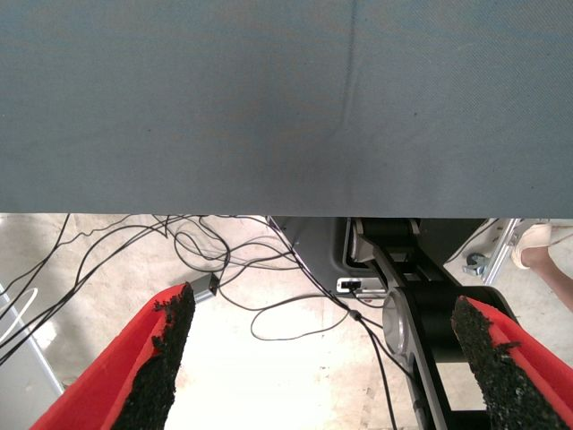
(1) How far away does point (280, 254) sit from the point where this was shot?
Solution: approx. 137.7 cm
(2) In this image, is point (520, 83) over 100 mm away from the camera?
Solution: yep
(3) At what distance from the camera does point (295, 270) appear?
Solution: approx. 142.8 cm
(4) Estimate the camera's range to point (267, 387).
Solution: approx. 184.7 cm
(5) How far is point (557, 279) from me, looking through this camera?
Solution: approx. 131.1 cm
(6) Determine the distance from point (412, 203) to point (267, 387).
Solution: approx. 184.7 cm
